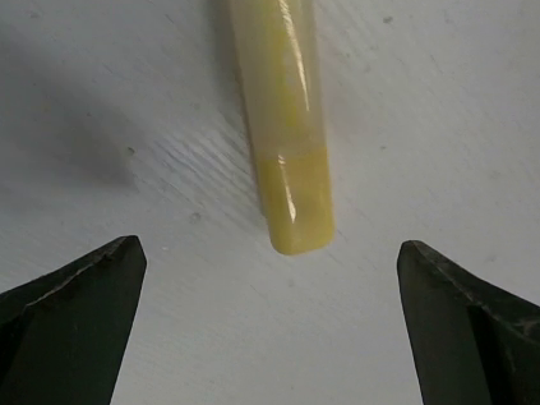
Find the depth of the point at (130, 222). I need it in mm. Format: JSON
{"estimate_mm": 173}
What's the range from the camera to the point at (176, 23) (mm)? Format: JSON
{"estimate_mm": 139}
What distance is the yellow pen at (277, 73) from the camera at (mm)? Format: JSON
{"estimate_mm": 141}
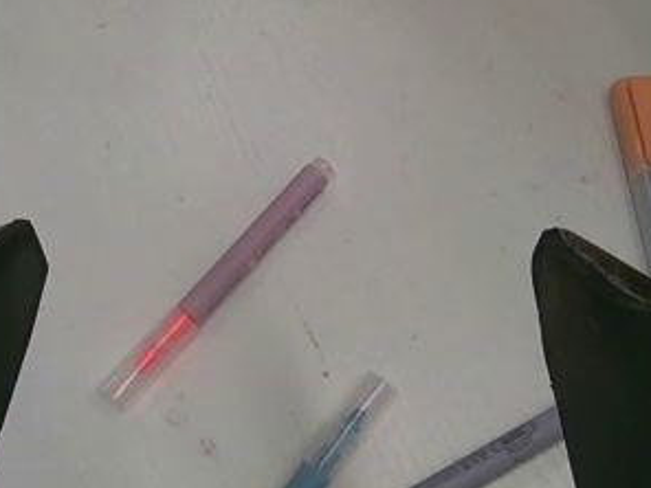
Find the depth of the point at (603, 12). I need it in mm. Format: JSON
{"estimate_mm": 382}
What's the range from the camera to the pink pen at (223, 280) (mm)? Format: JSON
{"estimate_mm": 323}
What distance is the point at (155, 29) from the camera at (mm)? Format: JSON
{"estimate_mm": 375}
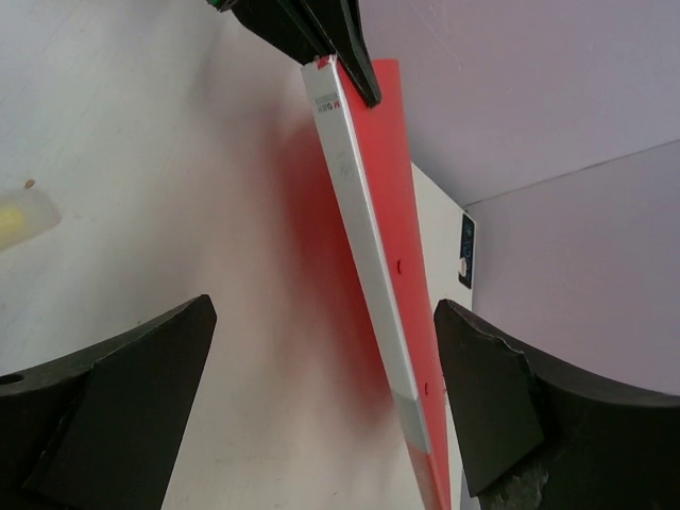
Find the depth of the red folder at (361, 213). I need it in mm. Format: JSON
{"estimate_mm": 195}
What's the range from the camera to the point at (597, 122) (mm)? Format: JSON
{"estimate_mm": 466}
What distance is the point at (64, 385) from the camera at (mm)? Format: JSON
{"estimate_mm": 72}
